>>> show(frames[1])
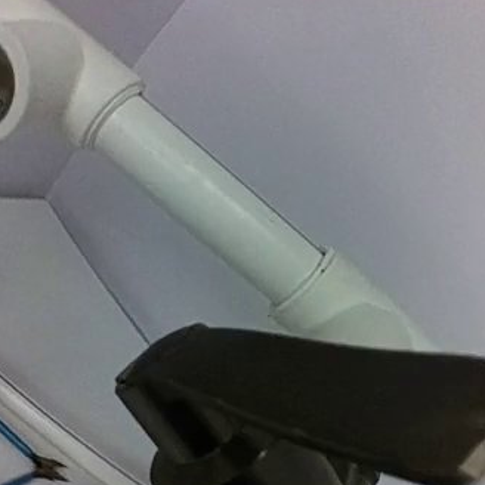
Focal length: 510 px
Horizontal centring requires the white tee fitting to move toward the right.
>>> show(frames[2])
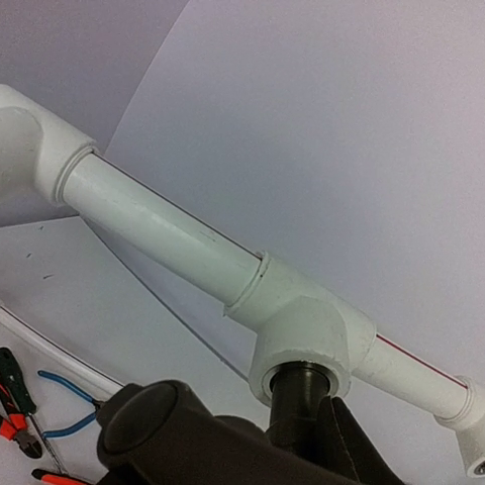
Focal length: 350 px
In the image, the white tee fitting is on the right.
